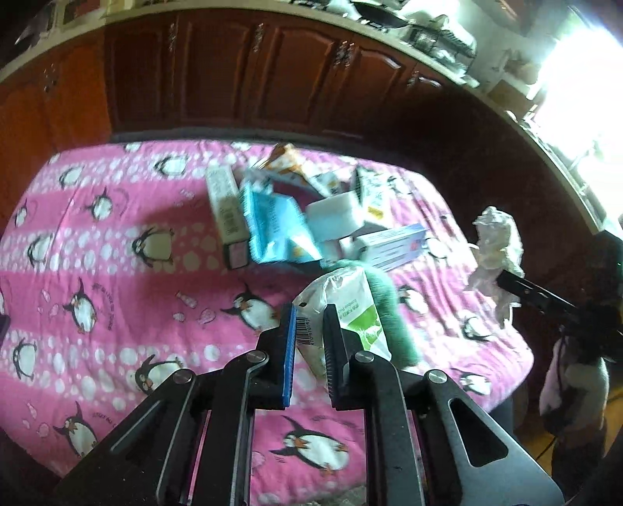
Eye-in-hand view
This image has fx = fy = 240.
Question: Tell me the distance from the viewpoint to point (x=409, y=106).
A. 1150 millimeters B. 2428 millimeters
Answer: A. 1150 millimeters

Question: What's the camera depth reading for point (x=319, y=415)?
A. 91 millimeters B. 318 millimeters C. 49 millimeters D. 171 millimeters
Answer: D. 171 millimeters

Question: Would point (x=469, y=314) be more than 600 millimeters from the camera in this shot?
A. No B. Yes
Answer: A. No

